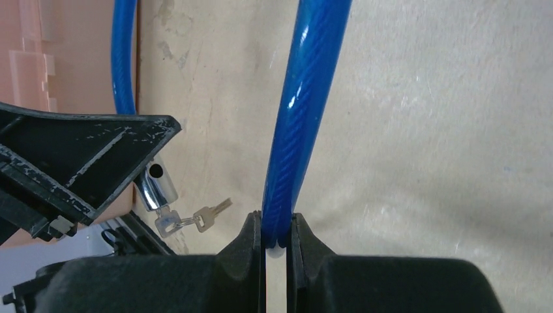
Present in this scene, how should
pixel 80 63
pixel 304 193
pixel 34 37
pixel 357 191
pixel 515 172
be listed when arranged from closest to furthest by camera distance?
pixel 515 172, pixel 357 191, pixel 304 193, pixel 34 37, pixel 80 63

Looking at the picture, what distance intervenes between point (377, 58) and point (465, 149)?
0.073m

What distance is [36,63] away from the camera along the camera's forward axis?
0.295 meters

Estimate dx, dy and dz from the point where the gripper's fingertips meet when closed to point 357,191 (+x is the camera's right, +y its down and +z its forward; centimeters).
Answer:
(5.4, -0.5, 4.6)

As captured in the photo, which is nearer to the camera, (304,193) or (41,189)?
(41,189)

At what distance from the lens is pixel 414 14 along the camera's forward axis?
158 mm

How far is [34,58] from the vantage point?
292 millimetres

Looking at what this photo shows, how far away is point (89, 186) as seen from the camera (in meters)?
0.168

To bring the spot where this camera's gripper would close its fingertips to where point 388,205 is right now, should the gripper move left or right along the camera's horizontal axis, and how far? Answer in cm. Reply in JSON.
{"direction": "right", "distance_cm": 7.0}

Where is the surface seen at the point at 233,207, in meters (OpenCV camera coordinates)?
(-0.049, 0.047, 0.286)

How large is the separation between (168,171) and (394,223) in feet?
0.951

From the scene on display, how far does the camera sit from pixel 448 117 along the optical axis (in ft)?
0.501

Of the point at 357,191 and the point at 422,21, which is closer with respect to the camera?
the point at 422,21

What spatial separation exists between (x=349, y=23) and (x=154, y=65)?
0.275 m

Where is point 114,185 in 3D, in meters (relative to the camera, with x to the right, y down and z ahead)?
(-0.105, 0.016, 0.176)

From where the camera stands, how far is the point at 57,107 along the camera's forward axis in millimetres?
318

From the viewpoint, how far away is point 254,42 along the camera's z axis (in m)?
0.240

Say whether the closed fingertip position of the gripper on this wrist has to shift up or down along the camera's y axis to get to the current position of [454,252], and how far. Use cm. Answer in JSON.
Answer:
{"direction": "down", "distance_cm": 2.6}

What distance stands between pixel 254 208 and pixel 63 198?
149mm

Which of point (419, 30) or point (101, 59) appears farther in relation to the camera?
point (101, 59)

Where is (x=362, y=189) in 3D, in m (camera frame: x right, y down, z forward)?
(0.055, 0.020, 0.191)

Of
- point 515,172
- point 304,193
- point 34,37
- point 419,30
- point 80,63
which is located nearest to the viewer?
point 515,172

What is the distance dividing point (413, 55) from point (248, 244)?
0.141 metres

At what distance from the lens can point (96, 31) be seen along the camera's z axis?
33.0 cm

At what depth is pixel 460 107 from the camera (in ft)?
0.487

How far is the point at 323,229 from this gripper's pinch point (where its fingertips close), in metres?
0.081

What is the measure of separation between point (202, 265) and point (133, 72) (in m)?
0.420
